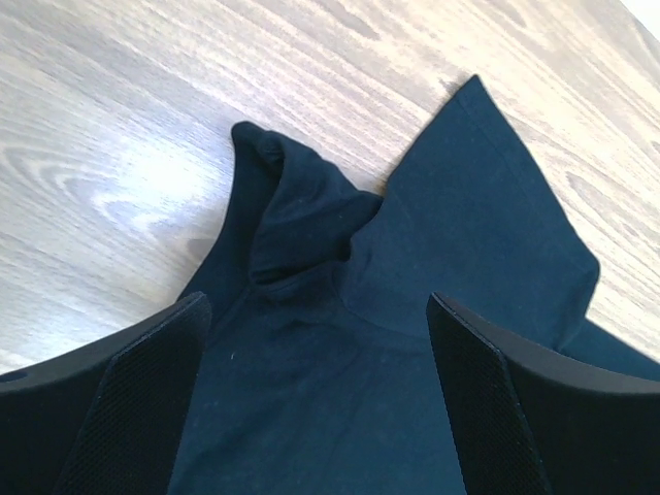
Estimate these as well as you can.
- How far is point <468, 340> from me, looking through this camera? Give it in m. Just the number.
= 0.106
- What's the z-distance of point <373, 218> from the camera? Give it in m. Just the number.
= 0.244
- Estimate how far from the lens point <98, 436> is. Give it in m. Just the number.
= 0.081
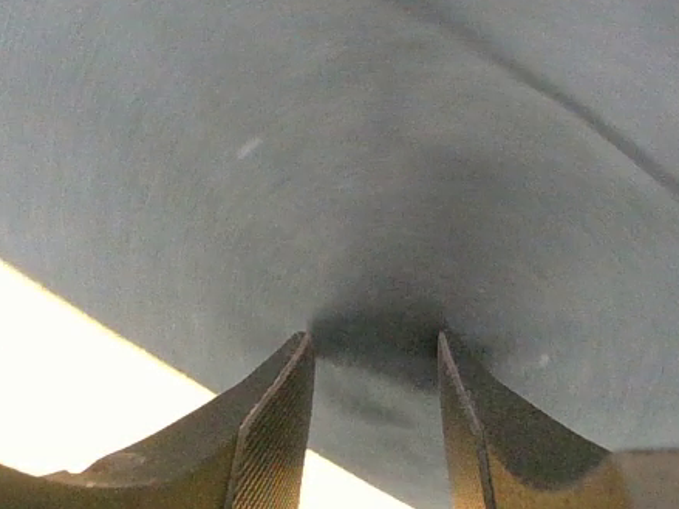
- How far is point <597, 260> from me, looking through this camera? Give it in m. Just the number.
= 0.128
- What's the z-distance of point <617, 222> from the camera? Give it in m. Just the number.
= 0.123
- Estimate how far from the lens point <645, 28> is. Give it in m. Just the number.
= 0.104
